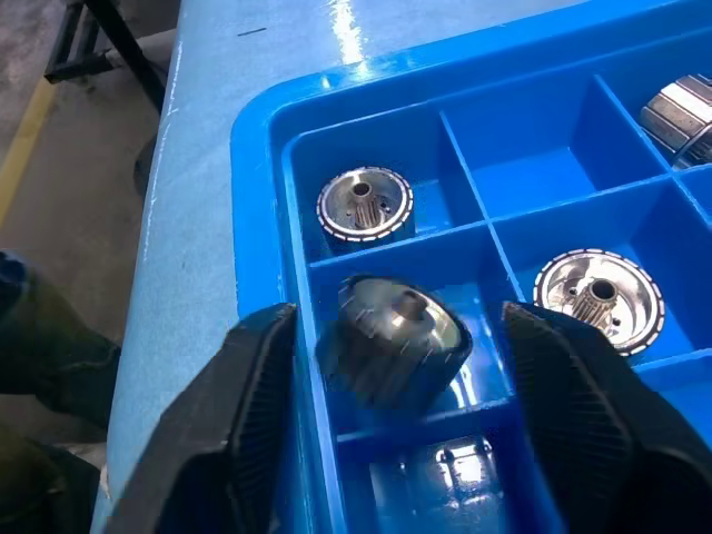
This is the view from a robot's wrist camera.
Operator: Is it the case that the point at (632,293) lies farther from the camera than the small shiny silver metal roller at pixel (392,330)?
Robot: yes
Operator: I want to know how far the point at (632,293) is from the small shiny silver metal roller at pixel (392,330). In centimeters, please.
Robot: 8.1 cm
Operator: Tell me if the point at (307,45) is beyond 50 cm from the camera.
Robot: no
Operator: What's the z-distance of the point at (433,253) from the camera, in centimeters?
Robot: 13.5 cm
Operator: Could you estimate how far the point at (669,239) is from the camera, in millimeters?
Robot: 134 mm
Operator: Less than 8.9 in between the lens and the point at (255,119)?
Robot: yes
